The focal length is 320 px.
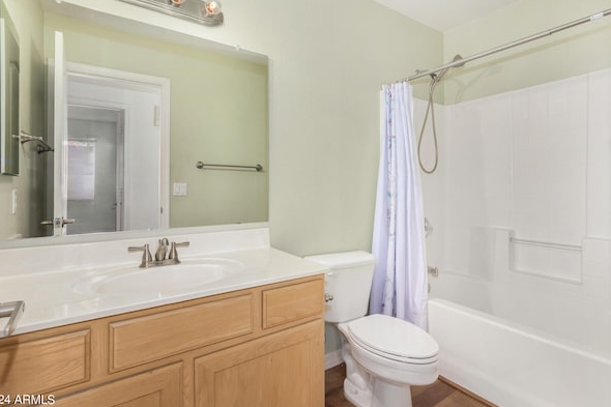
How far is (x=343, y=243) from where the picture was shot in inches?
80.5

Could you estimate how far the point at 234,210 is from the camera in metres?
1.65

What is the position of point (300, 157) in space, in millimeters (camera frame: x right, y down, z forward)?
(-24, -267, 1844)

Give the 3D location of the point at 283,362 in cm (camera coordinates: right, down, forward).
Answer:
(-8, 59, 119)

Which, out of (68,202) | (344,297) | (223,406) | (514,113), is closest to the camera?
(223,406)

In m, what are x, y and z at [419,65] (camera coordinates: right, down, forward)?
(0.90, -1.08, 2.44)

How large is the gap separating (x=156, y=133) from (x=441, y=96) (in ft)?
7.34

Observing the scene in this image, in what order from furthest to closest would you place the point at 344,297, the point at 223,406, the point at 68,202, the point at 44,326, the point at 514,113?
the point at 514,113 → the point at 344,297 → the point at 68,202 → the point at 223,406 → the point at 44,326

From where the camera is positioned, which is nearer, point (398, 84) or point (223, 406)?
point (223, 406)

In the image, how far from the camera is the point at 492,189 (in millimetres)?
2335

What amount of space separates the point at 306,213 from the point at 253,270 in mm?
694

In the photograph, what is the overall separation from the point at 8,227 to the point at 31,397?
658 mm

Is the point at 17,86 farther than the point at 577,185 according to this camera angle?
No

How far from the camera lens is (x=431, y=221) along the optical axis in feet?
8.24

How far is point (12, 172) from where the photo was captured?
3.81ft

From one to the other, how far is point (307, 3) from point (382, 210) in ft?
4.40

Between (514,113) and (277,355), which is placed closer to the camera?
(277,355)

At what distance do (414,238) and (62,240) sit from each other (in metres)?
1.77

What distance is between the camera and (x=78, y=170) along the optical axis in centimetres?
128

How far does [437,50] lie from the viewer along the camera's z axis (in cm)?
258

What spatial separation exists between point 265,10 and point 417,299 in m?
1.87

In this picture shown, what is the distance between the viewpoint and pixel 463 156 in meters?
2.50

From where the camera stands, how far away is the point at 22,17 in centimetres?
117
